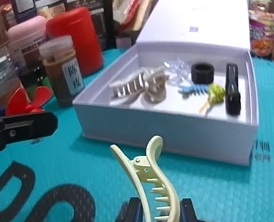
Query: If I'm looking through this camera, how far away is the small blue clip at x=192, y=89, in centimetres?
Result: about 33.5 cm
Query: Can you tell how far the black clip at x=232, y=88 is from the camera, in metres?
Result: about 0.298 m
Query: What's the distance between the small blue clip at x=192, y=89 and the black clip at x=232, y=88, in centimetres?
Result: about 6.6 cm
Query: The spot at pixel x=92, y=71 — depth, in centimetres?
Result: about 46.6 cm
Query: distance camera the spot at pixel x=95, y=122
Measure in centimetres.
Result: about 26.8 cm
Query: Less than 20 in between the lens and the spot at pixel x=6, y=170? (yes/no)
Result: yes
